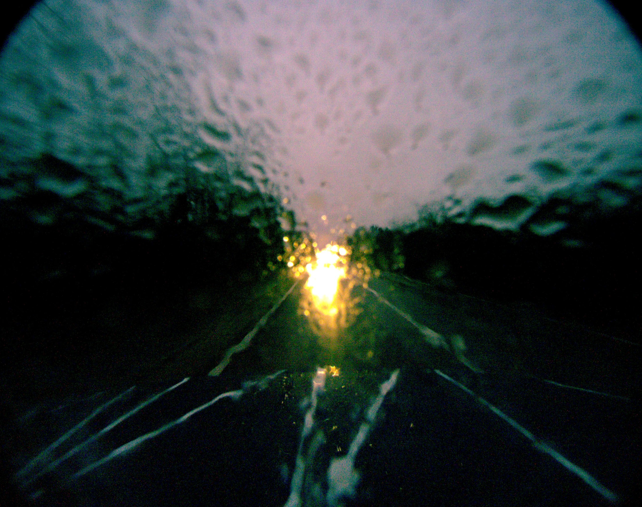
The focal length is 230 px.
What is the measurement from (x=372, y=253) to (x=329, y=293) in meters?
39.6

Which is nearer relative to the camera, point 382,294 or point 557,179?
point 382,294

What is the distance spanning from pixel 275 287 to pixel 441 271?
14528 millimetres

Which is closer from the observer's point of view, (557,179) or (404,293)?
(404,293)

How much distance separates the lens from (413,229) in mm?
52149

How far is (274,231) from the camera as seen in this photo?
35.3m

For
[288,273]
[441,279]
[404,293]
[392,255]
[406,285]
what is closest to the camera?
[404,293]

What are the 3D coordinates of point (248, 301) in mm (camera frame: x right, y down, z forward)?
(-3095, 1892, 9463)

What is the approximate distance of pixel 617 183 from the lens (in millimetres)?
17261

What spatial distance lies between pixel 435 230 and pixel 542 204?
63.3ft

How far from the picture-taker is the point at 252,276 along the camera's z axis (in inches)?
743

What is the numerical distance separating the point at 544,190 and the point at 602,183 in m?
3.30

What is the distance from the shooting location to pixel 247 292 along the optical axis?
1130 cm

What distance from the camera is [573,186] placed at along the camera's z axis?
18589 millimetres

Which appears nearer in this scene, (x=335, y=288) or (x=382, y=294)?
(x=382, y=294)

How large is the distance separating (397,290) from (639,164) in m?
20.3

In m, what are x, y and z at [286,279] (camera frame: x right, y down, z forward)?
(-2.60, 1.74, 16.48)

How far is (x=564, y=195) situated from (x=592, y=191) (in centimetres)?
188

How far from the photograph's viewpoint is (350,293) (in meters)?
9.17

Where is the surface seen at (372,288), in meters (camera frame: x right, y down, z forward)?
(2.33, 1.51, 10.44)

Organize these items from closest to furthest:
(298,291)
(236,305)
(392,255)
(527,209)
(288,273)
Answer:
1. (236,305)
2. (298,291)
3. (288,273)
4. (527,209)
5. (392,255)

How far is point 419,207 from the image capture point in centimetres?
7711

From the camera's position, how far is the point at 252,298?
9.87 m
